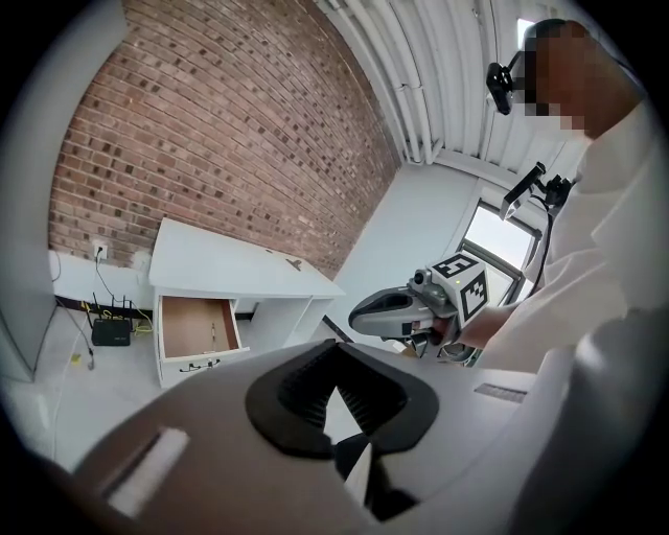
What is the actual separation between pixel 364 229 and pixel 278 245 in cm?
127.6

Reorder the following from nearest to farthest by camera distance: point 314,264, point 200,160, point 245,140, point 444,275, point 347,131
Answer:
point 444,275 < point 200,160 < point 245,140 < point 347,131 < point 314,264

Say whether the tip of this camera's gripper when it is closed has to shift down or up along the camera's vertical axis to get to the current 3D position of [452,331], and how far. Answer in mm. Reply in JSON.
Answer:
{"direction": "down", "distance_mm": 33}

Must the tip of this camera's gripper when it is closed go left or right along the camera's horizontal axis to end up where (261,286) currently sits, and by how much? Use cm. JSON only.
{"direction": "left", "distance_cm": 33.2}

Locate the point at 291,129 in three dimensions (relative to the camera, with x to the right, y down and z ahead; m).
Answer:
(-0.285, -0.939, 0.863)

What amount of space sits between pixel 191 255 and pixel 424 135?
2.129 metres

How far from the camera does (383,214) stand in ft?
6.729

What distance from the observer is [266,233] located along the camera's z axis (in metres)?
1.182

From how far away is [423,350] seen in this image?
0.669ft

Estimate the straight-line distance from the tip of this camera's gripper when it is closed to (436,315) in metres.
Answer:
0.135

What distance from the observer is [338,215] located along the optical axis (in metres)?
1.658

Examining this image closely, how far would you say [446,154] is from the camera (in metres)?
1.579

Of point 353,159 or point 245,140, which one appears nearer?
point 245,140

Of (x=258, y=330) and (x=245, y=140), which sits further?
(x=258, y=330)

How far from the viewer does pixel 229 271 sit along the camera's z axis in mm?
627

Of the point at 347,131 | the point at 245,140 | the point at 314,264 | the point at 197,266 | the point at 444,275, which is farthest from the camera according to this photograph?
the point at 314,264

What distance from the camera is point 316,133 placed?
99.5cm

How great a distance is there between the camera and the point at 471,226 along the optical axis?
1767 mm

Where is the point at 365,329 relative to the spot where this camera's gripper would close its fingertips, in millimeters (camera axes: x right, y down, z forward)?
(34, 29, 84)

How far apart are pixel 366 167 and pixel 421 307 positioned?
1789 millimetres

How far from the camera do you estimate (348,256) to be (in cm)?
221.6

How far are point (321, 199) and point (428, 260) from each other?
1380mm

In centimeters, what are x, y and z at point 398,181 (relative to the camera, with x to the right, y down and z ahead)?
(93.9, -120.9, 200.2)

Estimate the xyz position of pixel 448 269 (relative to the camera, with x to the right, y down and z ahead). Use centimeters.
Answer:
(16.3, 0.4, 19.4)

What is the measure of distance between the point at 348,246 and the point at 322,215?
70.7 centimetres

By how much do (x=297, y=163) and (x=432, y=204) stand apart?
1679 millimetres

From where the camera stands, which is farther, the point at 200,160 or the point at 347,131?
the point at 347,131
